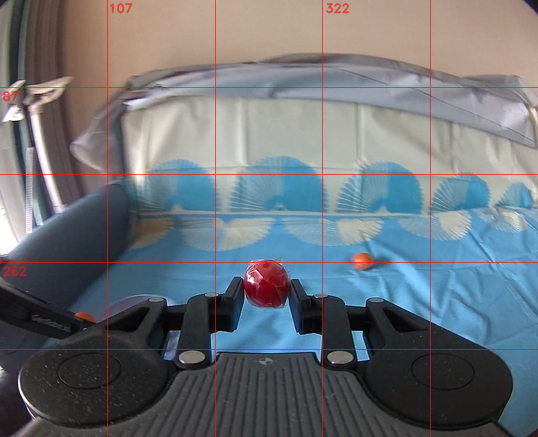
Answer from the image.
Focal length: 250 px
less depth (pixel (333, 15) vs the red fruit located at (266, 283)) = the red fruit located at (266, 283)
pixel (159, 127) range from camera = 25.2in
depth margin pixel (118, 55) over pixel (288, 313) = 11.7in
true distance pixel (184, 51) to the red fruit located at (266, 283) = 34.6in
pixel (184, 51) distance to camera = 26.6in
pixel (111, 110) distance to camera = 24.3in
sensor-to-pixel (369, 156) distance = 23.9in
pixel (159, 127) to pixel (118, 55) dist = 18.4in
